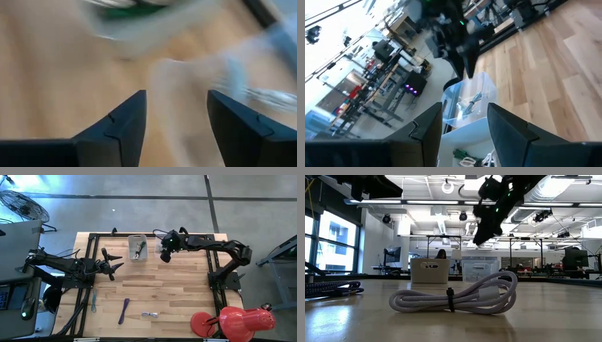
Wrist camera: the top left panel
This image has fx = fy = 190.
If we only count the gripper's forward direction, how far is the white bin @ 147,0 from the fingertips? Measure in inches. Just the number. 8
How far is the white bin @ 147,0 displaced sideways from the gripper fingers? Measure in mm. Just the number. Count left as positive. +32
